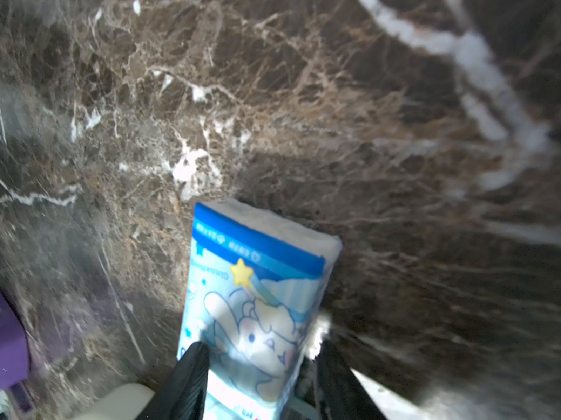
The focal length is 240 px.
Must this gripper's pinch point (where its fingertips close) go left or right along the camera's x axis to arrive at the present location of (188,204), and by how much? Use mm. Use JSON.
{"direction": "left", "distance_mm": 41}

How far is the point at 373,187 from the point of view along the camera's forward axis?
8.5 centimetres

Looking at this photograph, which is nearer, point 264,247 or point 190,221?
point 264,247

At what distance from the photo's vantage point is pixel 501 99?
70 millimetres

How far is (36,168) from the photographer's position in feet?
0.646

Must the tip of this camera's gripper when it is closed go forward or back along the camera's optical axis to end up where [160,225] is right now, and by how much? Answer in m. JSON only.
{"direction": "forward", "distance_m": 0.041}

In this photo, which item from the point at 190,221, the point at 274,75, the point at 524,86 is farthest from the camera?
the point at 190,221

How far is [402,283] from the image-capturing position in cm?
8.6

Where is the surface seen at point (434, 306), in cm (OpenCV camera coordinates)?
(5.0, 3.0, 8.3)

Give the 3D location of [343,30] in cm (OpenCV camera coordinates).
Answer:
(2.0, -5.6, 8.2)

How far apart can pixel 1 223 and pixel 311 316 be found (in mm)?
401

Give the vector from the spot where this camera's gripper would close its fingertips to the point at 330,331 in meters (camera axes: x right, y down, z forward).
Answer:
(0.029, -0.006, 0.005)

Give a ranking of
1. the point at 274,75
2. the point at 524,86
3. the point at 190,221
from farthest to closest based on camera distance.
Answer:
1. the point at 190,221
2. the point at 274,75
3. the point at 524,86

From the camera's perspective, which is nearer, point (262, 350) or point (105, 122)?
point (262, 350)

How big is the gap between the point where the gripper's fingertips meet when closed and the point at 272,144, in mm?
78

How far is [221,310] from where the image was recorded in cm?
8.3

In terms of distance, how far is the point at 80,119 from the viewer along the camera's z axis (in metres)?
0.155

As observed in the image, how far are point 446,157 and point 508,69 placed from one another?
0.023 metres

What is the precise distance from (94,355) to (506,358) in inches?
11.12

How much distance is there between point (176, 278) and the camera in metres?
0.135

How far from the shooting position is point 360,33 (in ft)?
0.263

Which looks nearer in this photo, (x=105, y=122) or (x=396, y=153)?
(x=396, y=153)

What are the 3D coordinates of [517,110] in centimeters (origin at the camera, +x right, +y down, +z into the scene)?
(6.1, -2.4, 6.9)

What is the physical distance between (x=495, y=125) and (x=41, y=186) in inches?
12.02

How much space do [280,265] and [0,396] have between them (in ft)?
1.742

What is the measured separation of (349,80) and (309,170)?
31 mm

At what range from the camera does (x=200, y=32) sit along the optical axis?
0.342 ft
